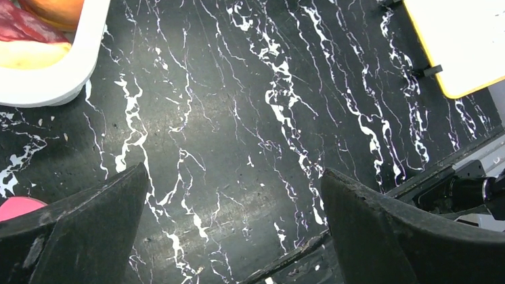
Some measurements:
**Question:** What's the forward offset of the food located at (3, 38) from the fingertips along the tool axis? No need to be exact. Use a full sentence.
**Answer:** Along the tool axis, the food located at (3, 38) sits beyond the tool tip by 5 in.

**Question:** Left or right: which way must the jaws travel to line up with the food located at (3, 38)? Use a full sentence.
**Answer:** The lateral correction needed for the food located at (3, 38) is to the left.

